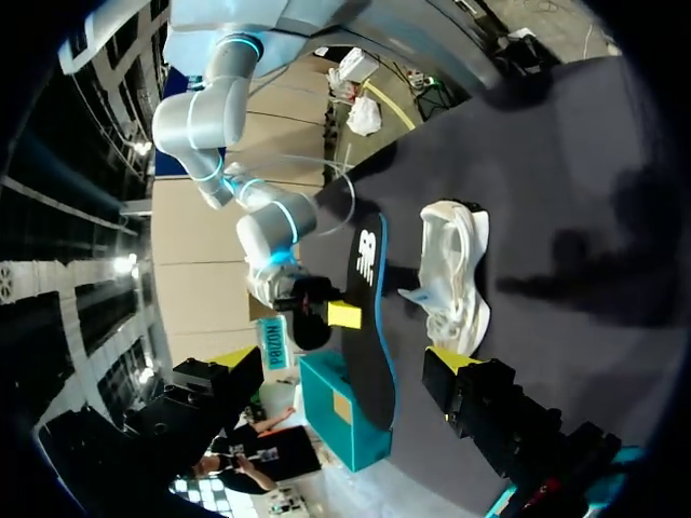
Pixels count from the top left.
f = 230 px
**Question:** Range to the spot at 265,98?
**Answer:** About 191.8cm

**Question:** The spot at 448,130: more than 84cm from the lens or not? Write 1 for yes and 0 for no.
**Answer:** 0

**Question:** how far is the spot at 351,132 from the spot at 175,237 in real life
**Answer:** About 203.5cm

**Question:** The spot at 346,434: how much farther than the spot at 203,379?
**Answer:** About 61.2cm

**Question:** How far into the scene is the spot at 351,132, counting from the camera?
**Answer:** About 206.7cm

